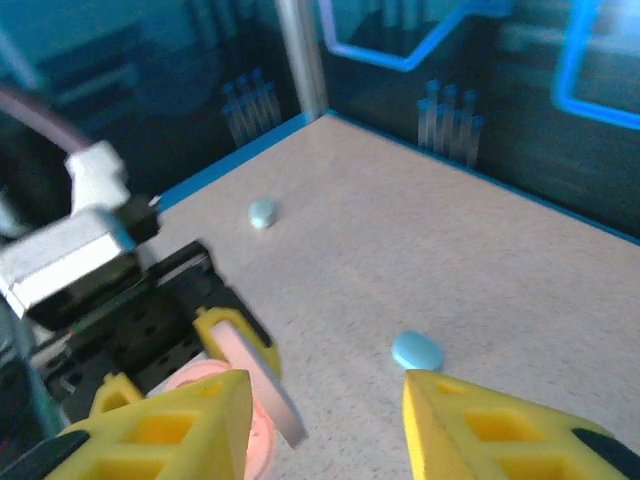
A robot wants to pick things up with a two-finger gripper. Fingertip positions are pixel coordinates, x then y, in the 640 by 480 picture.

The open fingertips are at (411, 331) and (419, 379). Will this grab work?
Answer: Yes

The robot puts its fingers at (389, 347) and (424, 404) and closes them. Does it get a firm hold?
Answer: No

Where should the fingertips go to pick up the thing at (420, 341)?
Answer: [[387, 355], [448, 358]]

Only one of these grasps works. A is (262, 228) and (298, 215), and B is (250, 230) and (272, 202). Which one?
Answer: B

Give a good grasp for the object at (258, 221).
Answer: [[247, 223], [282, 210]]

